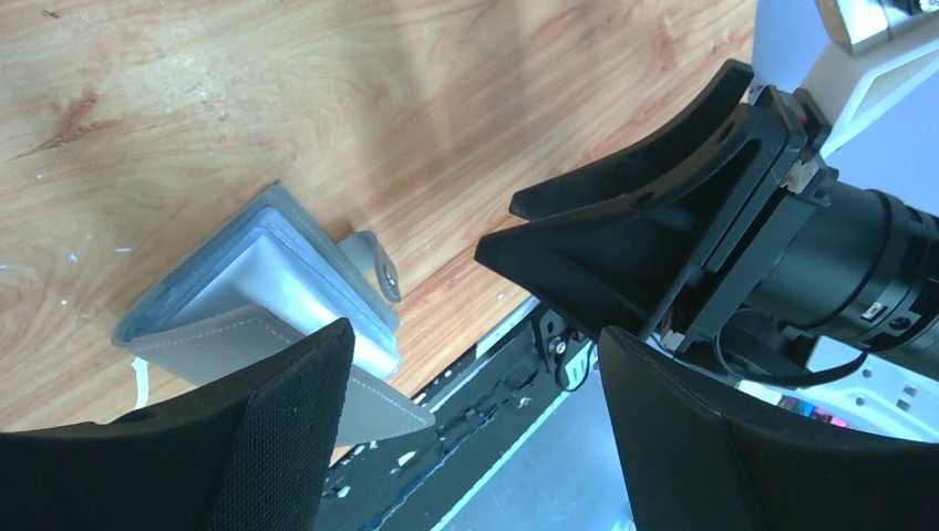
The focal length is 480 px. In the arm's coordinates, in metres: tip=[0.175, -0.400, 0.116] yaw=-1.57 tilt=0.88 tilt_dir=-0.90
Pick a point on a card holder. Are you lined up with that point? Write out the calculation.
Card holder: at (268, 281)
Where the gripper would land if lowered straight down: (332, 252)
Gap right in the image ≈ -0.032 m
Gap up in the image ≈ -0.003 m
Image right, in the arm's axes = (cos(yaw), sin(yaw)) = (cos(-1.57), sin(-1.57)) = (0.001, -1.000)
Image up, in the arm's axes = (-sin(yaw), cos(yaw)) = (1.000, 0.001)
Move = gap right × image right + gap up × image up = -0.032 × (0.001, -1.000) + (-0.003) × (1.000, 0.001) = (-0.003, 0.032) m
Target = tip + move = (0.175, -0.400) + (-0.003, 0.032) = (0.172, -0.368) m
Length of the move = √((-0.003)² + 0.032²) = 0.032 m
Lined up (within 0.02 m)? 0.032 ≥ 0.02, so no
